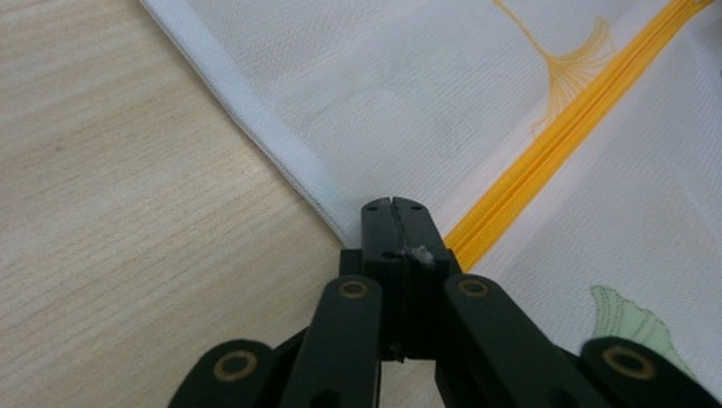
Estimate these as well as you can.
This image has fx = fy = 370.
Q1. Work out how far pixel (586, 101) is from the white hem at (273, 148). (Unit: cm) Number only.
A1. 12.9

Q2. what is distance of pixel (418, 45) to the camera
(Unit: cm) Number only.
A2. 13.2

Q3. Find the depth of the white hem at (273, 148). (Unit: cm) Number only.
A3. 11.0

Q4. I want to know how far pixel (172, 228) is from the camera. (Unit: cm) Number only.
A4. 9.9

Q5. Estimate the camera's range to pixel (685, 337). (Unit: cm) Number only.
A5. 14.0

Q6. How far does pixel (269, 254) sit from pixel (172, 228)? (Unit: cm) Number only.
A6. 2.6

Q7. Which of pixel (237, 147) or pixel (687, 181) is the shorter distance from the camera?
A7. pixel (237, 147)

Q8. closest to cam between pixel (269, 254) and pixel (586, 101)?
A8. pixel (269, 254)

